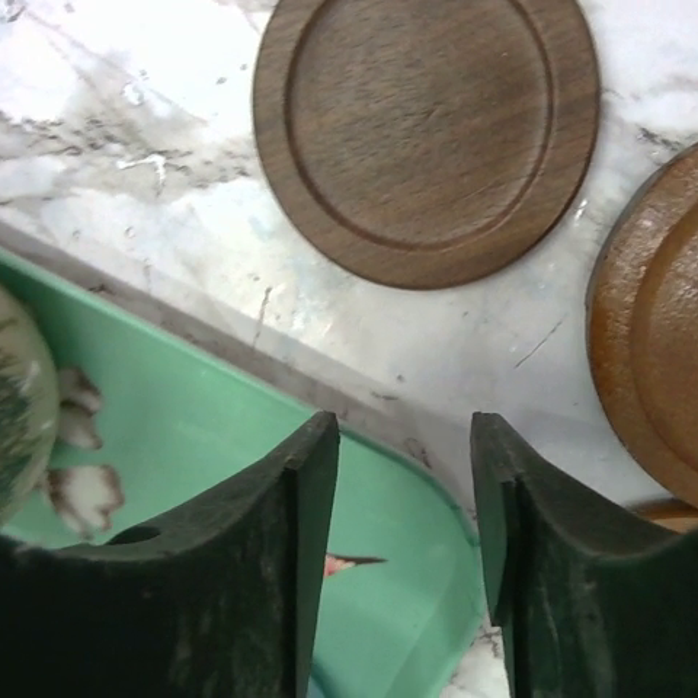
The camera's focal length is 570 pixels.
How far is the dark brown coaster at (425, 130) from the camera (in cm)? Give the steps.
Real span ≈ 8.7 cm
Opposite edges: (258, 144), (592, 144)
Span in pixels = 592 - 258 = 334 px
Depth = focal length · real span / span in pixels = 570 · 8.7 / 334 = 14.8 cm
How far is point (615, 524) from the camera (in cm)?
7.6
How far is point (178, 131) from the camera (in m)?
0.162
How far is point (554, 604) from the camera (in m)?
0.065
